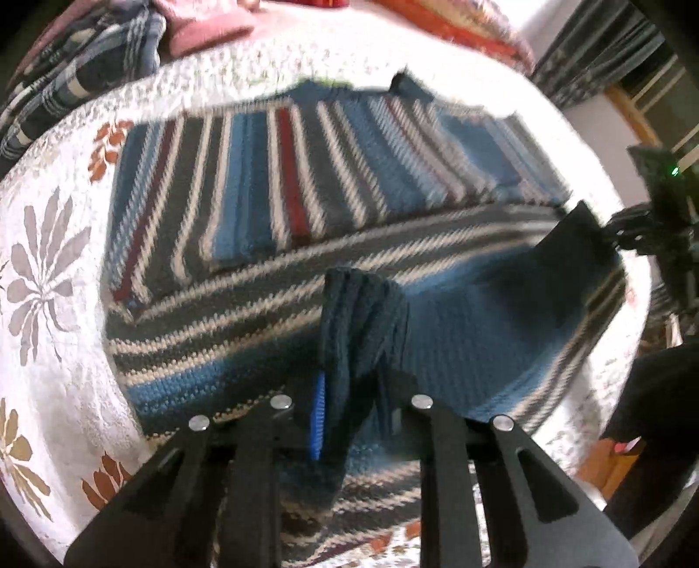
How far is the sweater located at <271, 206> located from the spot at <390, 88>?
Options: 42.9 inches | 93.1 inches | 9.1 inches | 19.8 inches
9.1 inches

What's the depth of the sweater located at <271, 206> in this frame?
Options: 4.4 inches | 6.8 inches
6.8 inches

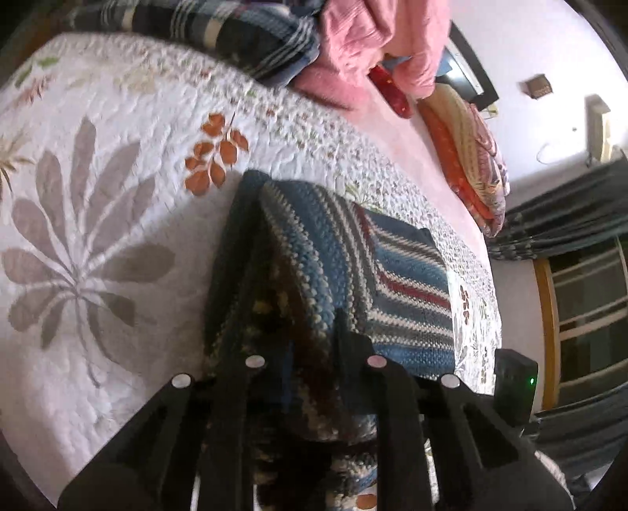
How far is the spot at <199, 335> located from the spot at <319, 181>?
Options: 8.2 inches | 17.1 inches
8.2 inches

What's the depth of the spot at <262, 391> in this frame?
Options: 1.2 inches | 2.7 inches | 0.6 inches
2.7 inches

